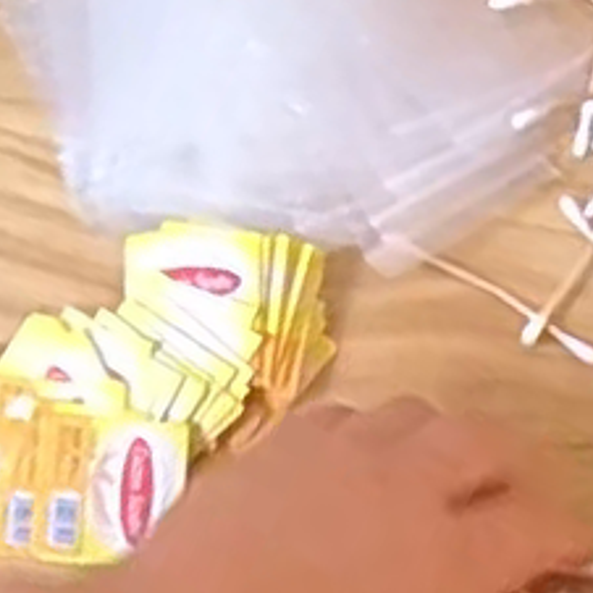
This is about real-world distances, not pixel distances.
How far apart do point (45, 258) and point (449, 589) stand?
0.18 m

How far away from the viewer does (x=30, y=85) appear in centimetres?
47.8

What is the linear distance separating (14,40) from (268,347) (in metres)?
0.14

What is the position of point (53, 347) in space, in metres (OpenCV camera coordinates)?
(-0.071, 0.015, 0.436)

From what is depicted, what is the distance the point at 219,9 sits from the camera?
468 millimetres

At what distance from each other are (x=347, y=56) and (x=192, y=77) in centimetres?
4.9

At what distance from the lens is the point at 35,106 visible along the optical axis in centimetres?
47.8

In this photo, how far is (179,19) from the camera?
1.527ft

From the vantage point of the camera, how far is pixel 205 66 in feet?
1.51

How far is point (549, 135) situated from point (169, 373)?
13.9cm

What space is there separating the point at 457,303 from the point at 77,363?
0.11 metres

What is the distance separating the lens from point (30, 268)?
0.46 meters

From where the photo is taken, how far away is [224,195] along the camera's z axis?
44.8 centimetres

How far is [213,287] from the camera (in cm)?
43.5

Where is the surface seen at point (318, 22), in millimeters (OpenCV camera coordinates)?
(7, -87, 470)

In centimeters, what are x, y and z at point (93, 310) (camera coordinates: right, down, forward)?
(-6.0, 0.4, 44.0)

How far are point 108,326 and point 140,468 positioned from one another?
0.04 metres

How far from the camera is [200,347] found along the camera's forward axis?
431 mm
